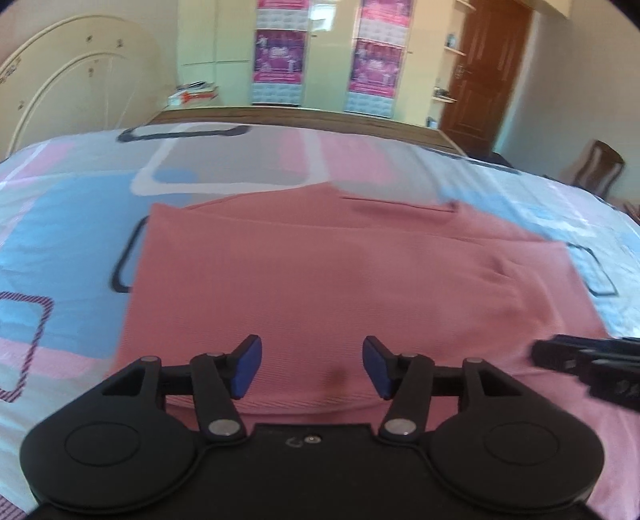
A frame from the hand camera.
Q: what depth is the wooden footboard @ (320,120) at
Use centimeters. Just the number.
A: 181.5
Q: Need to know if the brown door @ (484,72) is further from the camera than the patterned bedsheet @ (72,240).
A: yep
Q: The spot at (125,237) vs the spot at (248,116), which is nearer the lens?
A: spot at (125,237)
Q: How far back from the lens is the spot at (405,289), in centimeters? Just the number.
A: 24.0
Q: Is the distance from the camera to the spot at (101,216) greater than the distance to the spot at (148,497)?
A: yep
